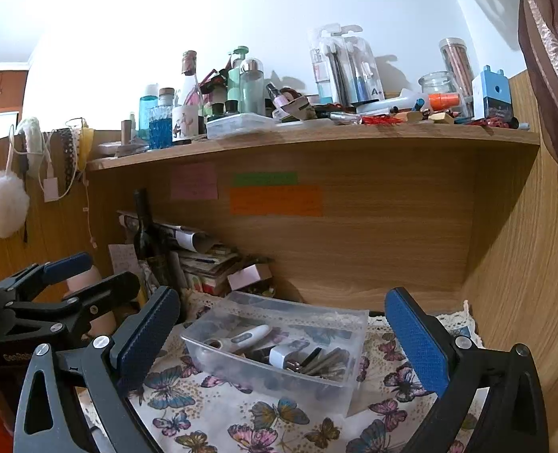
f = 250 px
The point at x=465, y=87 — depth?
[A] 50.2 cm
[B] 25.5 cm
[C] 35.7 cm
B
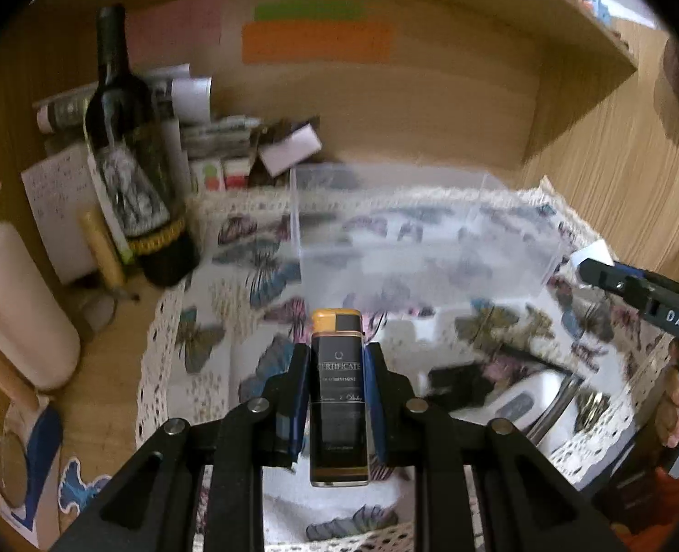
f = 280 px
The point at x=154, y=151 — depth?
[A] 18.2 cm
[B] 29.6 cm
A
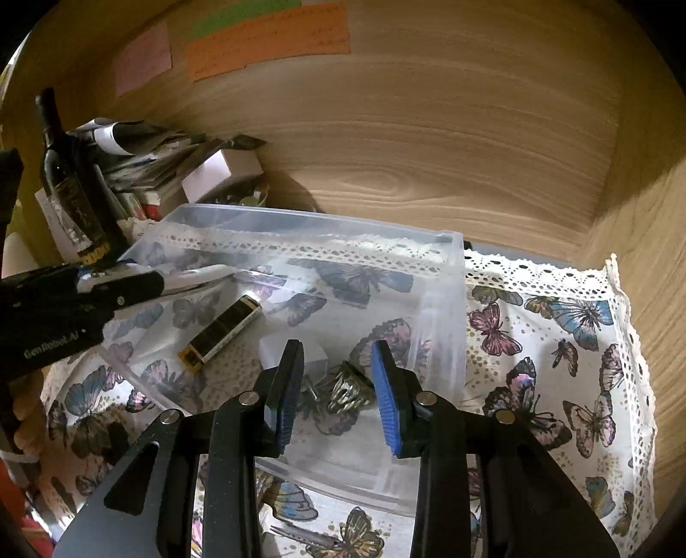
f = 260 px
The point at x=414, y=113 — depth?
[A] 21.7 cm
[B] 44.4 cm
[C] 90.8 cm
A
